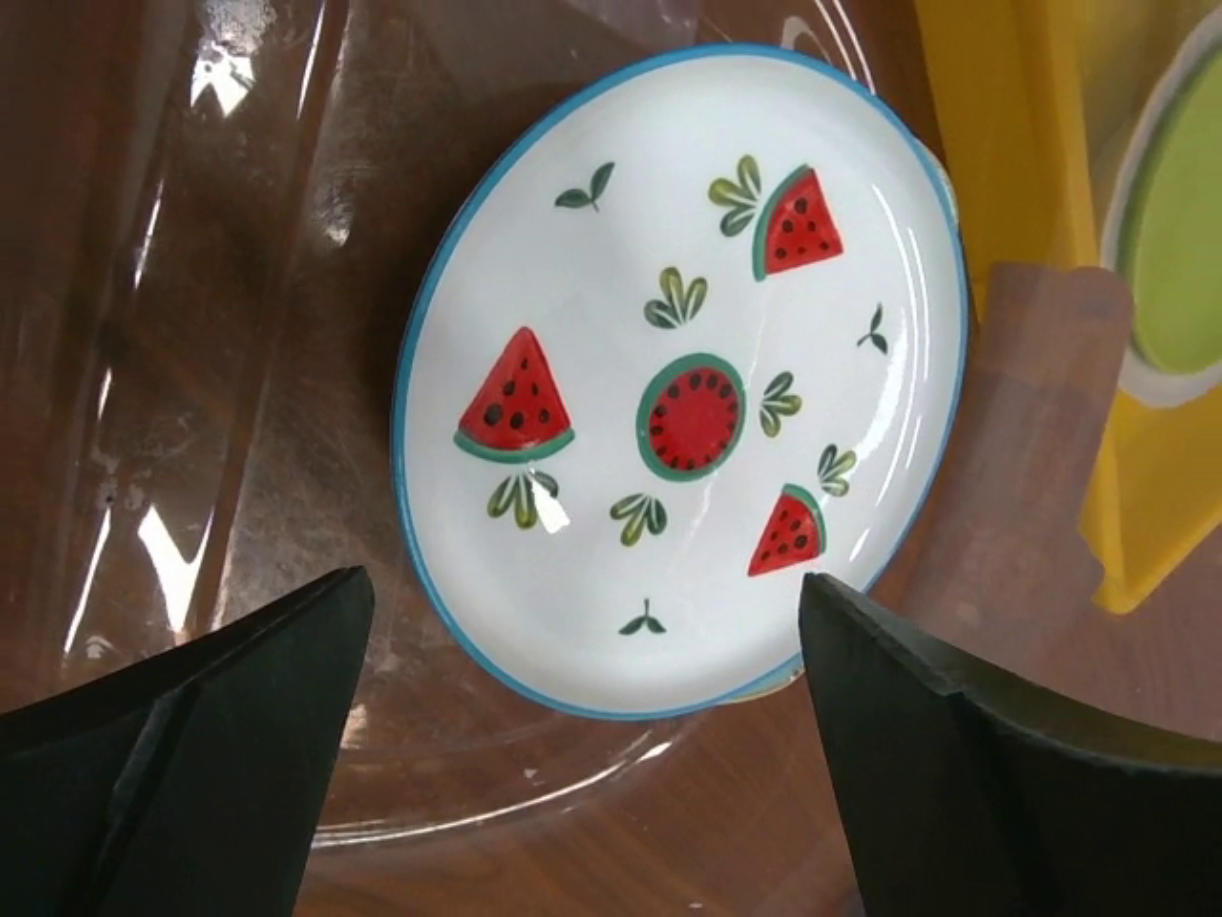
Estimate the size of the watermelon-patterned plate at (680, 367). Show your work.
True size ≈ 20.2 cm
Opposite edges: (522, 692), (833, 70)
Apparent size = sqrt((833 - 522)^2 + (692 - 70)^2) = 695 px
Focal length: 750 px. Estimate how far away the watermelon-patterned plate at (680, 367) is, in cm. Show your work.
Depth = focal length * true size / apparent size = 750 * 20.2 / 695 = 21.8 cm
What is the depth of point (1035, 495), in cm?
26.4
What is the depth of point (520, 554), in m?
0.218
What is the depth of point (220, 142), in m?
0.186
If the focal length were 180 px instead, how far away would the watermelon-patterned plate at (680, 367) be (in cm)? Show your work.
Depth = focal length * true size / apparent size = 180 * 20.2 / 695 = 5.2 cm
